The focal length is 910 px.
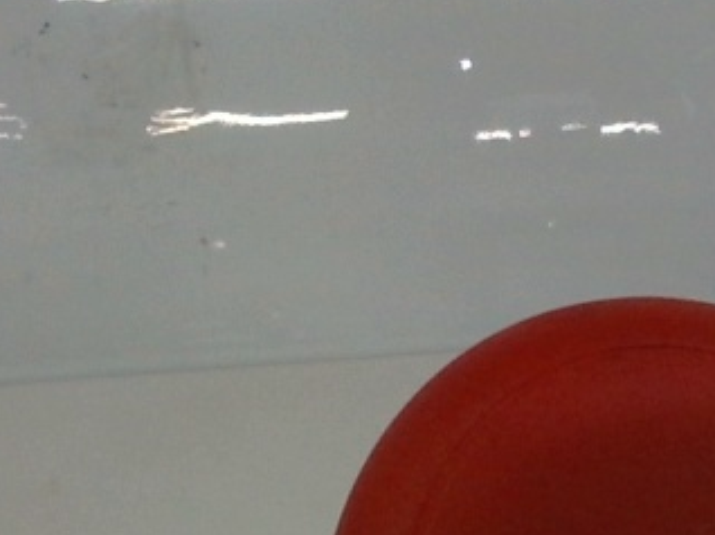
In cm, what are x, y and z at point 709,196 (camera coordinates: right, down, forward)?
(20.6, -4.2, 50.5)

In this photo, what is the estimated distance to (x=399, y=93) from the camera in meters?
0.50

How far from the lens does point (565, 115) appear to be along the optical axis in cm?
49.9

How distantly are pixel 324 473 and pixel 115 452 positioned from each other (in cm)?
10.8

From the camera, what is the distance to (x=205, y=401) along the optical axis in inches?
19.92

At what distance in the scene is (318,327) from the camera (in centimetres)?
53.1

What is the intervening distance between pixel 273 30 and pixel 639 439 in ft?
1.49

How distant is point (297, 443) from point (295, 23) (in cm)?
22.3

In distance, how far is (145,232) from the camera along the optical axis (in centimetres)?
52.4

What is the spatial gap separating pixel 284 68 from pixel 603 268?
21.3 centimetres

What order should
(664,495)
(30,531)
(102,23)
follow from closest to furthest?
(664,495), (30,531), (102,23)

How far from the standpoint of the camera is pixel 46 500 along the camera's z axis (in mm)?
458

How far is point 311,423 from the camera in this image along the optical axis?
0.48 meters

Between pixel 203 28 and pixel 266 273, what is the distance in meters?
0.14

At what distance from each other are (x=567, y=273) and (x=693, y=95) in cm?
12.6

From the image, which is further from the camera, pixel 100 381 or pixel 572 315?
pixel 100 381

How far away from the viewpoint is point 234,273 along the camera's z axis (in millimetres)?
527

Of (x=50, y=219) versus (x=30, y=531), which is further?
(x=50, y=219)

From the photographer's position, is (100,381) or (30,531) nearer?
(30,531)

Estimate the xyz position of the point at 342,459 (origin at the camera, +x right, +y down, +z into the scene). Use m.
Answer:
(-0.006, 0.095, 0.460)

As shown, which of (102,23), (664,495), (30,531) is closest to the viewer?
(664,495)

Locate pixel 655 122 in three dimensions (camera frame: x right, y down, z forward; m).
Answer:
(0.170, -0.084, 0.497)

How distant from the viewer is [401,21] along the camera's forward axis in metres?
0.49
